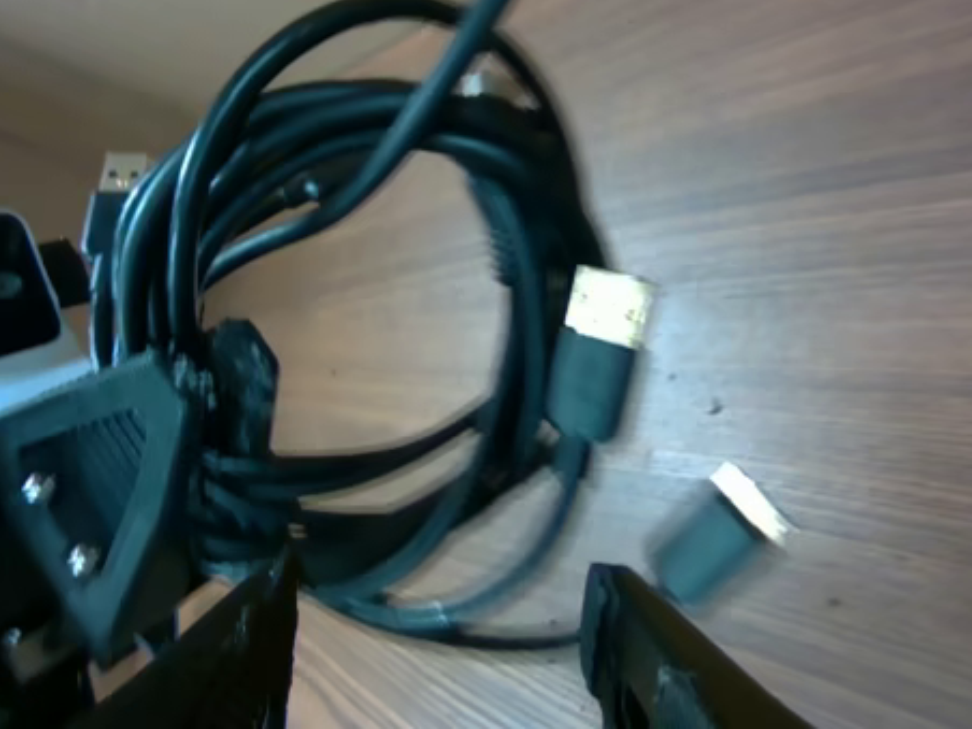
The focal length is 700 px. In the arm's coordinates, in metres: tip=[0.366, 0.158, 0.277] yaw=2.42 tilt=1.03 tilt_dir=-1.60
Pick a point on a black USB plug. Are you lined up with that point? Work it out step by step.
Black USB plug: pixel (611, 297)
Where the gripper would land if it went straight down: (956, 568)
Offset right in the image: about 0.002 m
Offset up in the image: about 0.054 m
Image right, in the arm's axes = (cos(yaw), sin(yaw)) = (cos(2.42), sin(2.42)) = (-0.751, 0.661)
Image up, in the arm's axes = (-sin(yaw), cos(yaw)) = (-0.661, -0.751)
Move = offset right * image right + offset up * image up = 0.002 * (-0.751, 0.661) + 0.054 * (-0.661, -0.751) = (-0.037, -0.039) m
Target = tip + move = (0.366, 0.158) + (-0.037, -0.039) = (0.329, 0.119) m
Distance to move = sqrt((-0.037)^2 + (-0.039)^2) = 0.054 m
Lined up (within 0.02 m)? 0.054 >= 0.02, so no
